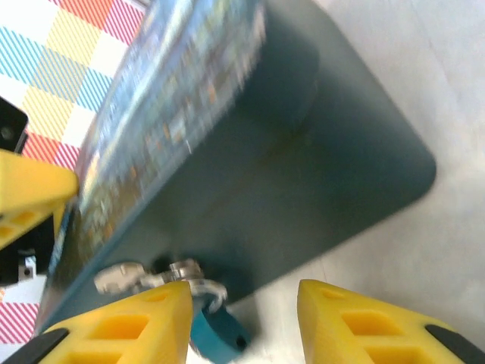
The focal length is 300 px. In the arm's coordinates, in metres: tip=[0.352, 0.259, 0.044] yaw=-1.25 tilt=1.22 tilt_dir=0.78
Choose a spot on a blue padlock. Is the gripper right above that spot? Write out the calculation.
Blue padlock: at (220, 335)
Where the gripper would land: (312, 305)
Offset right in the picture: about -0.032 m
Offset up in the picture: about -0.008 m
Picture right, in the arm's axes = (cos(yaw), sin(yaw)) = (cos(-1.25), sin(-1.25)) = (0.315, -0.949)
Picture up, in the arm's axes = (-sin(yaw), cos(yaw)) = (0.949, 0.315)
Move = offset right * picture right + offset up * picture up = -0.032 * (0.315, -0.949) + (-0.008) * (0.949, 0.315) = (-0.018, 0.028) m
Target = tip + move = (0.352, 0.259) + (-0.018, 0.028) = (0.334, 0.287) m
Distance to move = sqrt((-0.018)^2 + 0.028^2) = 0.033 m
Lined up (within 0.02 m)? 0.033 >= 0.02, so no
